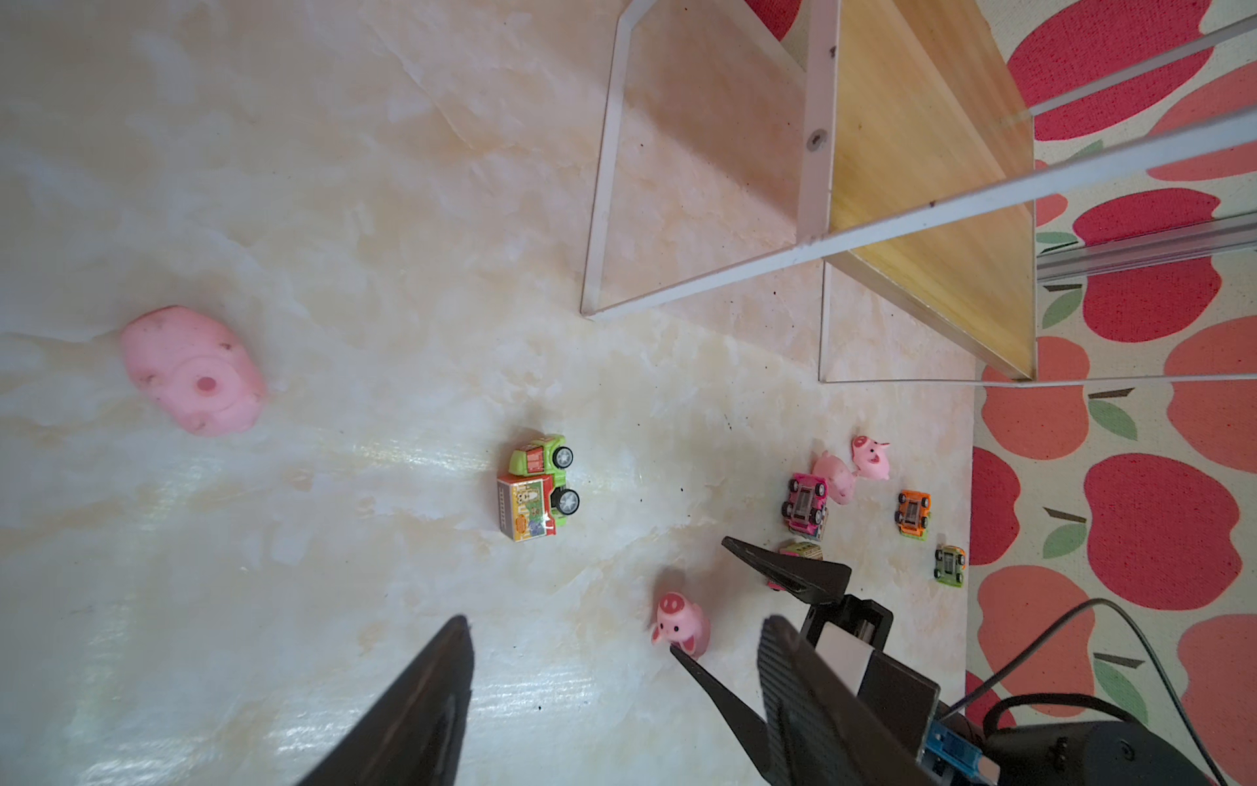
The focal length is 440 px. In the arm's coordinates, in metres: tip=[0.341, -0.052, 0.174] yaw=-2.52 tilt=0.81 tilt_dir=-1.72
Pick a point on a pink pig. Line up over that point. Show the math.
Pink pig: pixel (190, 367)
Where the gripper would land: (431, 511)
Error right in the image ≈ -0.089 m
Error up in the image ≈ 0.061 m
Image right, in the arm's axes = (cos(yaw), sin(yaw)) = (cos(-2.52), sin(-2.52)) = (-0.813, -0.582)
Image up, in the arm's axes = (-sin(yaw), cos(yaw)) = (0.582, -0.813)
Move = error right × image right + error up × image up = -0.089 × (-0.813, -0.582) + 0.061 × (0.582, -0.813) = (0.108, 0.002) m
Target = tip + move = (0.341, -0.052) + (0.108, 0.002) = (0.449, -0.050) m
Distance to move = √(0.108² + 0.002²) = 0.108 m
Already lined up (within 0.02 m)? 0.108 ≥ 0.02, so no
